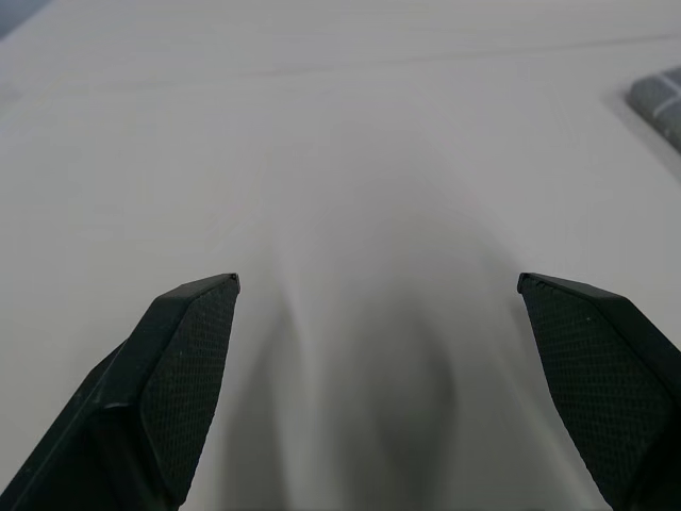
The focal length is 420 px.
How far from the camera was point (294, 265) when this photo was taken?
0.146 m

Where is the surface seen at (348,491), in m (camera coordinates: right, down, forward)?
(0.002, 0.056, 0.099)

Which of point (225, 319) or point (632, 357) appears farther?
point (225, 319)

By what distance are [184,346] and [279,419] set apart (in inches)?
2.02

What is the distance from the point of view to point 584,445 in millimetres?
74

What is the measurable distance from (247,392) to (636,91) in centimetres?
22.6

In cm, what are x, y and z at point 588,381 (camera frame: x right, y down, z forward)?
(4.3, 2.2, 7.3)

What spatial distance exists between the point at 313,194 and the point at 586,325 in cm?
11.8

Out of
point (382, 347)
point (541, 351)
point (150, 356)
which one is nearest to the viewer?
point (150, 356)

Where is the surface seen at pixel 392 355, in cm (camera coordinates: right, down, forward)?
(1.5, 2.8, 12.1)

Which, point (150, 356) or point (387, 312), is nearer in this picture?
point (150, 356)

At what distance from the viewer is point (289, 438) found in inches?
4.25

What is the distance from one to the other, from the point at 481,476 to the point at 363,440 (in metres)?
0.029

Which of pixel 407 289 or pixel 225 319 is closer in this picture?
pixel 225 319

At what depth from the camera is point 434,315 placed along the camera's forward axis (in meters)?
0.128

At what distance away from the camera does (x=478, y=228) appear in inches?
5.93

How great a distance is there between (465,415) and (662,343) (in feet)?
0.180

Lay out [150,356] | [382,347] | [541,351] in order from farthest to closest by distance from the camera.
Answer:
[382,347]
[541,351]
[150,356]

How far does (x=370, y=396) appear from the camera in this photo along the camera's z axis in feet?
0.374

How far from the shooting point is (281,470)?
103mm

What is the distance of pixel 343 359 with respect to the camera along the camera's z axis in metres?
0.122

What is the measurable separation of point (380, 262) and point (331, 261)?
0.017 meters

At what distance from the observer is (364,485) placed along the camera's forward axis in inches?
3.92
